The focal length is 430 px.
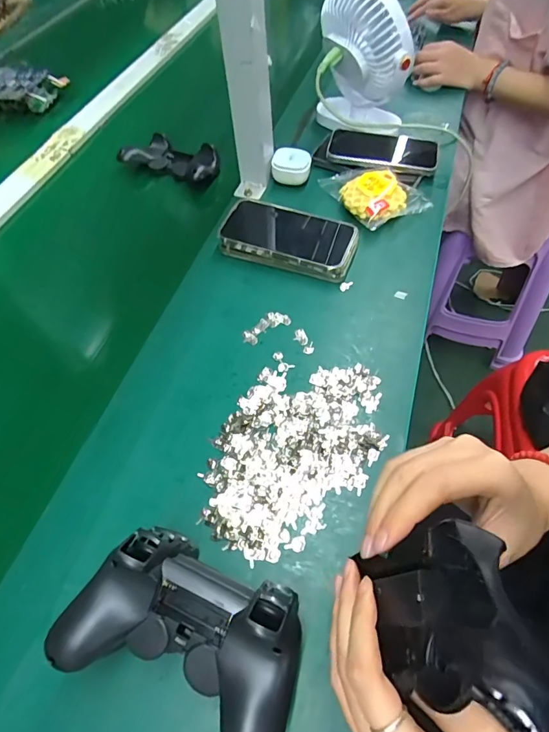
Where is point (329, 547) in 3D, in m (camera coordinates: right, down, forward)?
(0.046, 0.149, 0.355)

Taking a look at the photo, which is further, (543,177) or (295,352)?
(543,177)

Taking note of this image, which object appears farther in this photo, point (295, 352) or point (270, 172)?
point (270, 172)

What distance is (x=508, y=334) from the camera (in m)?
1.19

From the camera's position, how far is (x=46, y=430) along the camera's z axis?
35.18 inches

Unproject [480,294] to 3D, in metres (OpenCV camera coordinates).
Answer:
(0.745, -0.257, 1.523)

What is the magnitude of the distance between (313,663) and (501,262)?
938 millimetres

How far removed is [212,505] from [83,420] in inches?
25.54

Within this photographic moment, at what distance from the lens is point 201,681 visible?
26.8 centimetres

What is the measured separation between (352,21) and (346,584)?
668 millimetres

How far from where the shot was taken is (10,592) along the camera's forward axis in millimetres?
351

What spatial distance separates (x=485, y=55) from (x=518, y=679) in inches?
36.29

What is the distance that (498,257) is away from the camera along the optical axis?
3.142 feet

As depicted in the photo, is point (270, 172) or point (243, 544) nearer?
point (243, 544)

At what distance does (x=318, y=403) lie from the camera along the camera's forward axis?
42.6 cm

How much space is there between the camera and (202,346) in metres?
0.48

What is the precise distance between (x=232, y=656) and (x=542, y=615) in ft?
0.93

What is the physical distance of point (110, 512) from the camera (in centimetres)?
39.1

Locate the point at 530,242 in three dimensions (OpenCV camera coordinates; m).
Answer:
(0.557, -0.269, 0.912)

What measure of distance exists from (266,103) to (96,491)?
19.83 inches

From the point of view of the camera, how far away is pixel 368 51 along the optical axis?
575mm

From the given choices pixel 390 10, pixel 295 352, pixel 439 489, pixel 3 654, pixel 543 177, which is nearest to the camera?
pixel 439 489

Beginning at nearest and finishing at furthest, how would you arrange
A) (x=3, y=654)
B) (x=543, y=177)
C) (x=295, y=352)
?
(x=3, y=654)
(x=295, y=352)
(x=543, y=177)
